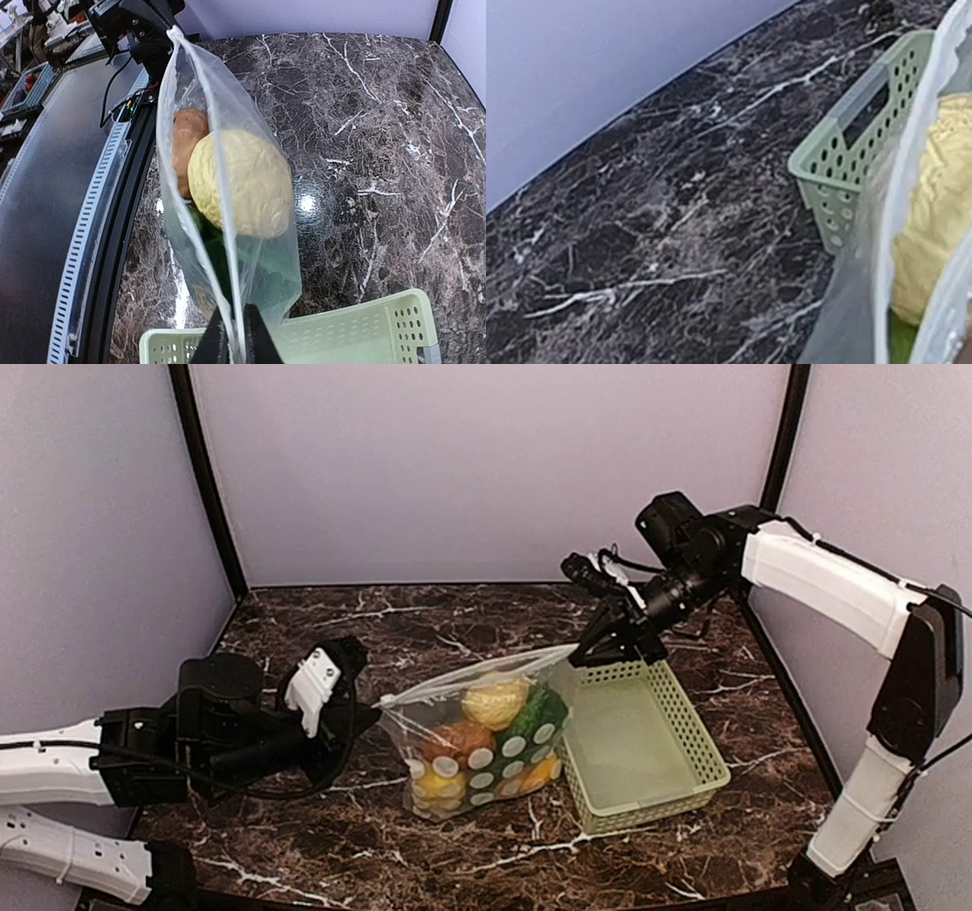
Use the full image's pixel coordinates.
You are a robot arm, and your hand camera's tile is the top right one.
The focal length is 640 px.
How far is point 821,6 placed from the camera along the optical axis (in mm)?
792

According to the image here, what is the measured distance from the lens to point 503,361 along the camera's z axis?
456 mm

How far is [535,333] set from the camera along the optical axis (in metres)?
0.471

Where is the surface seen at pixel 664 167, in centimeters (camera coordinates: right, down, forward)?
(-6.0, -1.4, 59.4)

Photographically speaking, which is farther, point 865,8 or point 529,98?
point 865,8

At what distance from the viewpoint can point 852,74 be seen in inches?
25.11

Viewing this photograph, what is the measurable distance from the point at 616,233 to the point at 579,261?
0.131ft

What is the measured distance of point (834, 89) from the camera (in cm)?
62.3

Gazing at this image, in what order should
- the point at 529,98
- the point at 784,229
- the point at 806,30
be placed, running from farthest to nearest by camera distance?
the point at 806,30 > the point at 529,98 > the point at 784,229

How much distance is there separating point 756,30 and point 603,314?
0.445 meters

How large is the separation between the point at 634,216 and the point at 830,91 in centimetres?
23.2

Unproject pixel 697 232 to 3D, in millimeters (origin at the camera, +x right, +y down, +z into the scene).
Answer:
(-25, 40, 509)

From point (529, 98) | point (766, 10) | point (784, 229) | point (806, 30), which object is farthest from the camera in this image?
point (766, 10)

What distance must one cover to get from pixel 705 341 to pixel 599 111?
1.218 feet

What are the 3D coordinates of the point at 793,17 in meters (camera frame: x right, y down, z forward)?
(0.078, -0.208, 0.783)

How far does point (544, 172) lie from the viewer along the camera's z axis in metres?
0.650

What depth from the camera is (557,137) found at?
68.6 cm

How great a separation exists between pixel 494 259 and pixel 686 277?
205mm

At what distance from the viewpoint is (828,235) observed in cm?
43.3

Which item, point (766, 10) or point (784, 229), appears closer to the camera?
point (784, 229)

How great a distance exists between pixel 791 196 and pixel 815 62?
0.225 metres

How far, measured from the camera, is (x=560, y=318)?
47.5cm

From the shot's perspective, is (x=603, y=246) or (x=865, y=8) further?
(x=865, y=8)
